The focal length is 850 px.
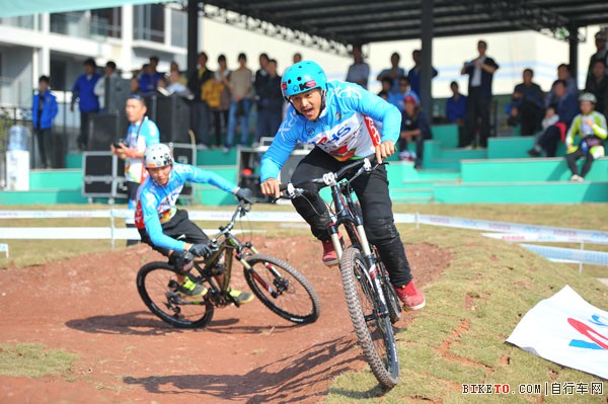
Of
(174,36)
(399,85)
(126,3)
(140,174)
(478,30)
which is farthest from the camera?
(174,36)

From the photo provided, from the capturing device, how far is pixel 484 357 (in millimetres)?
6938

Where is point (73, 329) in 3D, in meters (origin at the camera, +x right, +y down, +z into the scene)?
(-2.74, 1.52, 10.08)

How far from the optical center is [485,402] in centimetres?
619

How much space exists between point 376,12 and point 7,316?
18.2 m

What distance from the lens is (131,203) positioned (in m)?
12.9

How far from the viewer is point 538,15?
25.6 meters

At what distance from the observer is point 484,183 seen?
18.1 m

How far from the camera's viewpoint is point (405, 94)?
2009 cm

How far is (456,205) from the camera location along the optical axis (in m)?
17.4

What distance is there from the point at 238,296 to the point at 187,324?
85 centimetres

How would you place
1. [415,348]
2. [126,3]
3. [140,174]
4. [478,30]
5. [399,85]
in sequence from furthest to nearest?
[478,30] > [399,85] > [126,3] > [140,174] > [415,348]

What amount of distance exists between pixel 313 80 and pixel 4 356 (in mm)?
4130

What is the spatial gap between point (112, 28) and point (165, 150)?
43185mm

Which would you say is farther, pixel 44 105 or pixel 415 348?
pixel 44 105

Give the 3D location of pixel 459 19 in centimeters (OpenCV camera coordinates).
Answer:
(501, -588, 2733)

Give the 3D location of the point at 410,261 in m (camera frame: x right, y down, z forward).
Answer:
(1.43, 0.80, 11.37)

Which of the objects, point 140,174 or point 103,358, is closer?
point 103,358

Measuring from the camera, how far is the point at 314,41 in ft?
97.8

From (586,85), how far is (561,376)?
13263mm

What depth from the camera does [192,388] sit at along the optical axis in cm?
740

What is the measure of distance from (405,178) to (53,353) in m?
12.2

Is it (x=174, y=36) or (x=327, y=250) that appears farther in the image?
(x=174, y=36)
